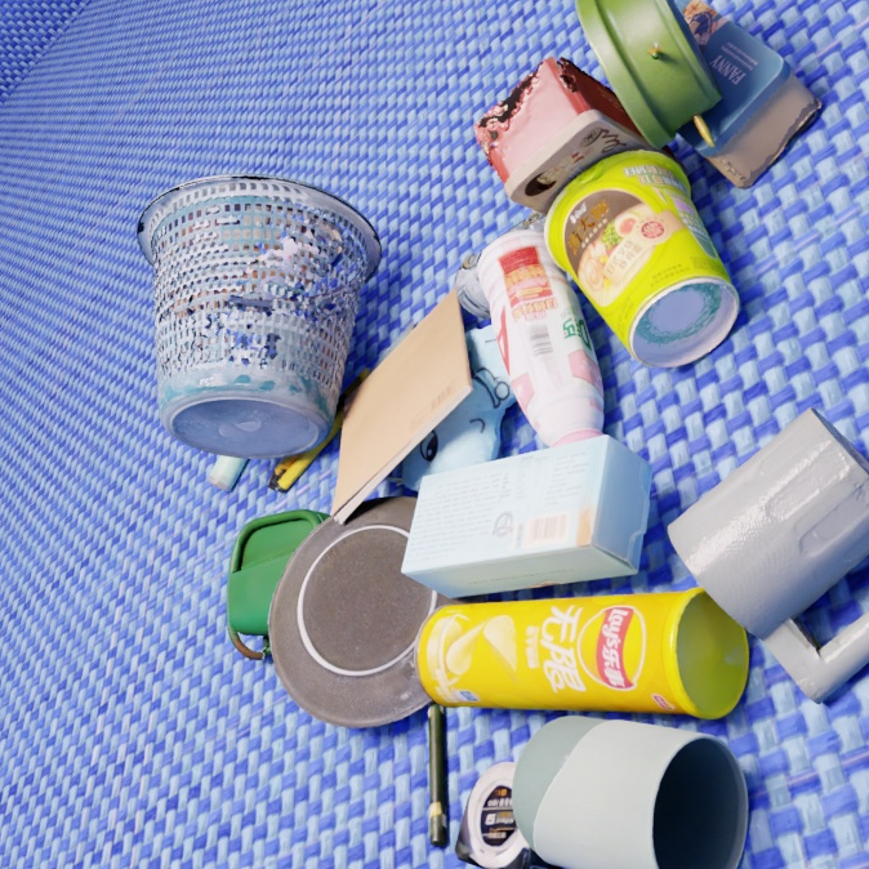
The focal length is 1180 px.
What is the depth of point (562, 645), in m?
0.682
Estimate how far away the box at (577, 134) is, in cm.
86.1
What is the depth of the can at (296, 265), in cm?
127.9
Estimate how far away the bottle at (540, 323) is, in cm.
86.1
